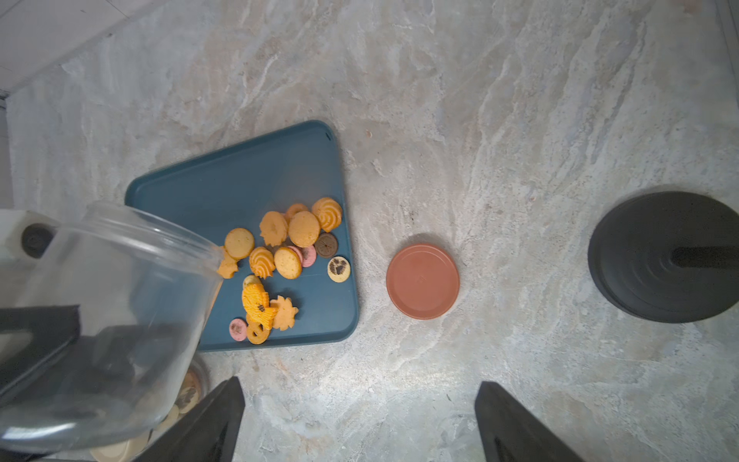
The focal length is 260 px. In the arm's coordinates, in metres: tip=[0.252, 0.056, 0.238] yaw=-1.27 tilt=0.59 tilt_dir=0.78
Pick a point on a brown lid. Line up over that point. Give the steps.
Brown lid: at (422, 281)
Going straight down, the gripper lands at: (413, 303)
Offset right in the image ≈ 0.009 m
Offset up in the image ≈ 0.023 m
Image right, in the arm's axes = (cos(yaw), sin(yaw)) = (cos(-1.27), sin(-1.27)) = (0.296, -0.955)
Image up, in the arm's axes = (-sin(yaw), cos(yaw)) = (0.955, 0.296)
Move = offset right * image right + offset up * image up = 0.009 * (0.296, -0.955) + 0.023 * (0.955, 0.296) = (0.025, -0.002) m
Goal = tip + move = (0.252, 0.056) + (0.025, -0.002) = (0.277, 0.054) m
Distance to move = sqrt(0.025^2 + (-0.002)^2) = 0.025 m
Lined up already (within 0.02 m)? 0.025 >= 0.02, so no
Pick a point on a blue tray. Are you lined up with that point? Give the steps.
Blue tray: at (216, 193)
Going straight down, the gripper lands at: (413, 303)
Offset right in the image ≈ -0.292 m
Offset up in the image ≈ 0.137 m
Image right, in the arm's axes = (cos(yaw), sin(yaw)) = (cos(-1.27), sin(-1.27)) = (0.296, -0.955)
Image up, in the arm's axes = (-sin(yaw), cos(yaw)) = (0.955, 0.296)
Move = offset right * image right + offset up * image up = -0.292 * (0.296, -0.955) + 0.137 * (0.955, 0.296) = (0.044, 0.319) m
Goal = tip + move = (0.252, 0.056) + (0.044, 0.319) = (0.296, 0.375) m
Distance to move = sqrt(0.044^2 + 0.319^2) = 0.322 m
Lined up (within 0.02 m)? 0.322 >= 0.02, so no
